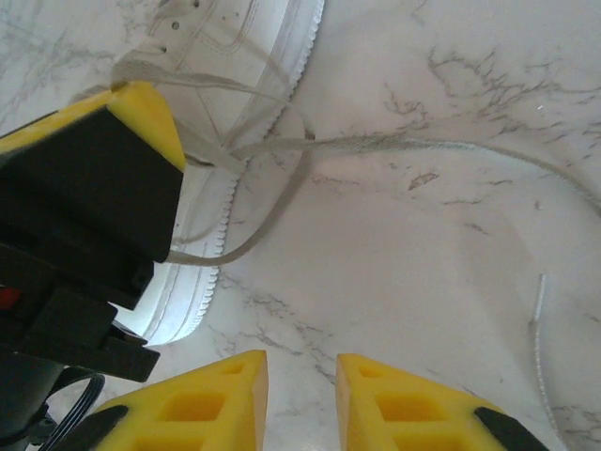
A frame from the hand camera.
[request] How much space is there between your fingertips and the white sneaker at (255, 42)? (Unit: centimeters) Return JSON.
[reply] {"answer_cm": 16.7}
